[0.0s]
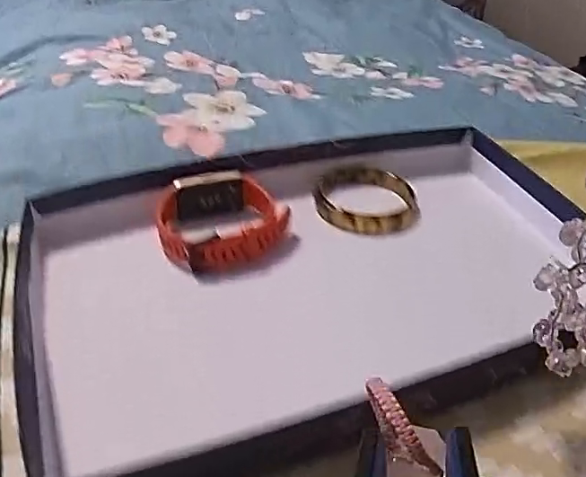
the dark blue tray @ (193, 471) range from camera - 171 mm
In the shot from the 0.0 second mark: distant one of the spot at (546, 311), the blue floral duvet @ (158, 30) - the blue floral duvet @ (158, 30)
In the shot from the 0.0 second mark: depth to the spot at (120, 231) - 313 mm
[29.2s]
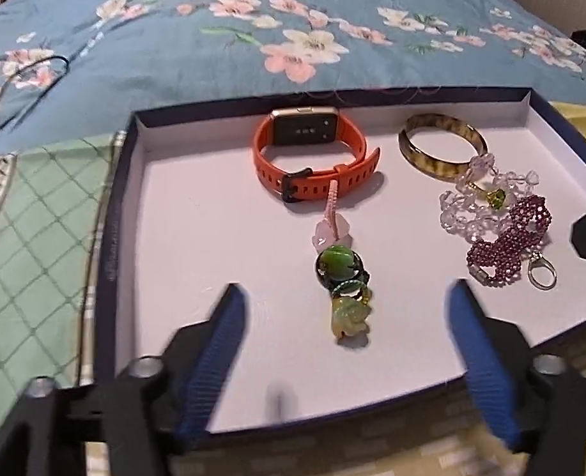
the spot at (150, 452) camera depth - 56 mm
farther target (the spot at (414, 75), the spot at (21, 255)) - the spot at (414, 75)
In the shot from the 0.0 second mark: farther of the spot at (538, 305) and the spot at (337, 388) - the spot at (538, 305)
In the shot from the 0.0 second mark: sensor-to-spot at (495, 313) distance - 263 mm
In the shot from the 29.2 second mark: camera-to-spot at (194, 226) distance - 203 mm
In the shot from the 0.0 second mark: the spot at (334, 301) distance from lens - 268 mm
